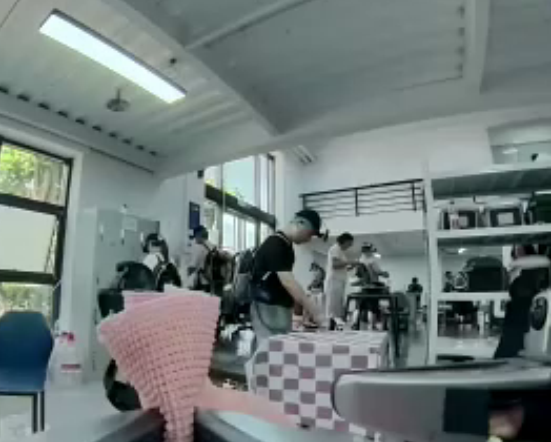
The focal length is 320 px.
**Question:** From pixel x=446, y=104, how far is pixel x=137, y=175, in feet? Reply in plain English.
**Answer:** Estimated: 11.6 ft.

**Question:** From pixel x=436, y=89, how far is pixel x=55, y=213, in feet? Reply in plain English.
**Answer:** Estimated: 13.3 ft.

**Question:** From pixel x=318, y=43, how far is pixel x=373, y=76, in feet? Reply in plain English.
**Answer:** Estimated: 2.3 ft.

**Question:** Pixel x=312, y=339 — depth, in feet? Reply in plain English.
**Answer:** It's 5.5 ft away.

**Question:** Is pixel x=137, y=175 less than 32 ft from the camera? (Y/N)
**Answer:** Y

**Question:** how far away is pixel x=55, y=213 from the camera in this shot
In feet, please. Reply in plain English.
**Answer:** Somewhere near 9.9 ft.

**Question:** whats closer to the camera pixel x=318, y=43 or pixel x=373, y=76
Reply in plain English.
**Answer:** Pixel x=318, y=43 is closest.

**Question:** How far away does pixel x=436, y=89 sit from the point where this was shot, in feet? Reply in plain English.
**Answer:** Close to 9.2 ft.

